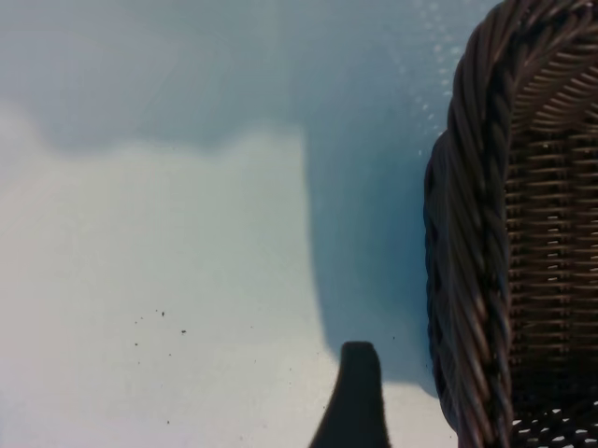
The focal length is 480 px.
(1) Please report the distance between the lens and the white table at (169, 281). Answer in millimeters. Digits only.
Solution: 108
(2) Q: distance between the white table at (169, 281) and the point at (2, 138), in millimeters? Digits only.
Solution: 44
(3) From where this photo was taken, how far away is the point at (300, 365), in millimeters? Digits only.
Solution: 115
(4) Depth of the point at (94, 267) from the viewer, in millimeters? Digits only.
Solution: 105
